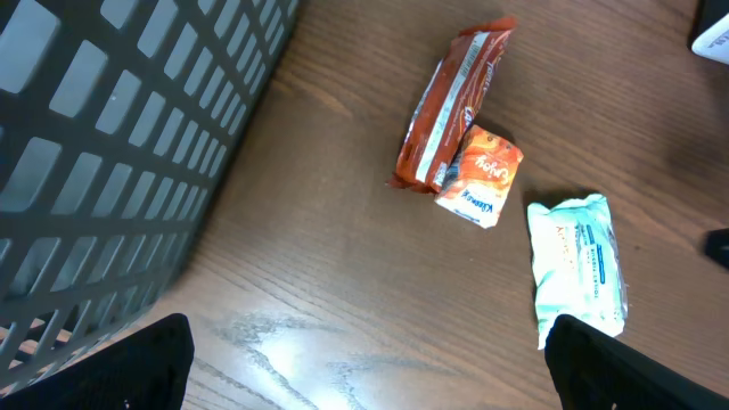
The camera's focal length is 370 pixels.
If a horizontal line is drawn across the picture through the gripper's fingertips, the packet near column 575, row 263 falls above it.
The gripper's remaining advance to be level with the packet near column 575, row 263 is 18.6 centimeters.
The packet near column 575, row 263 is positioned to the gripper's right.
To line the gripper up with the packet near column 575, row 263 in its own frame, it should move 17.5 centimeters right and 10.8 centimeters down.
